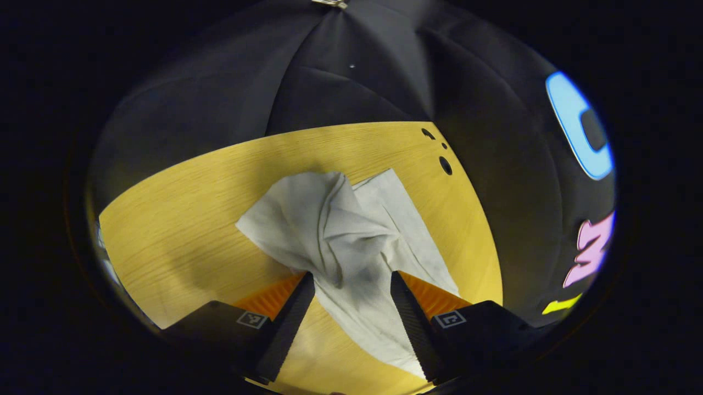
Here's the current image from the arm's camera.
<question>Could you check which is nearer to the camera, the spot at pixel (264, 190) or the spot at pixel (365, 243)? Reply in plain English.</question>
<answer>From the camera's viewpoint, the closer of the spot at pixel (264, 190) and the spot at pixel (365, 243) is the spot at pixel (264, 190).</answer>
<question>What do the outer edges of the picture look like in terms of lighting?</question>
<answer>Very dark, almost black.</answer>
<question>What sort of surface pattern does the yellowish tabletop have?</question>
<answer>It has fine, wood-like grain lines, with a few dark spots near one corner.</answer>
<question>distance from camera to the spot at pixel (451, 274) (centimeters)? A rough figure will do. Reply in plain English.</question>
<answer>Along the camera's viewing axis, the spot at pixel (451, 274) is 26 centimetres out.</answer>
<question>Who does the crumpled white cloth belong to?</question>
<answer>The photo can't show who owns the cloth.</answer>
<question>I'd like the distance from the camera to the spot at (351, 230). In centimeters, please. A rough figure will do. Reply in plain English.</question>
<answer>The depth of the spot at (351, 230) is 17 centimetres.</answer>
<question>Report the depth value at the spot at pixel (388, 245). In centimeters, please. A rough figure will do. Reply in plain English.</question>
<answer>The spot at pixel (388, 245) lies at roughly 19 centimetres from the camera.</answer>
